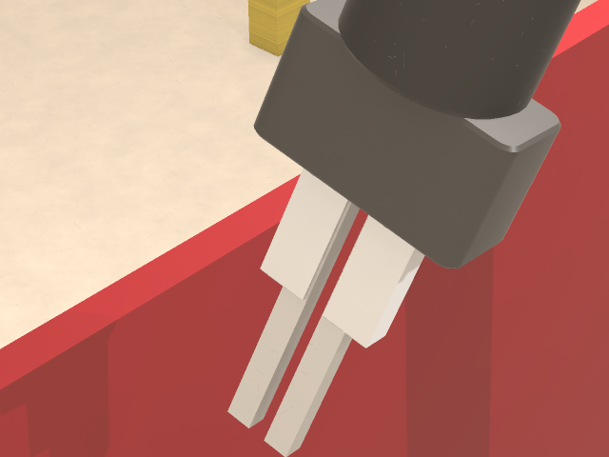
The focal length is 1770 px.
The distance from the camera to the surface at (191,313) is 76 centimeters.
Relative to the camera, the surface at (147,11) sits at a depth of 343 centimeters.
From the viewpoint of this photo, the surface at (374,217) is 63 centimeters away.
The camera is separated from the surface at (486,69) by 59 centimeters.
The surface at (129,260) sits 275 centimeters from the camera.
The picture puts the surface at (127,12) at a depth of 342 centimeters.
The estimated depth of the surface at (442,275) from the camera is 90 centimeters.
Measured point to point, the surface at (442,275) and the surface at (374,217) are 27 centimeters apart.
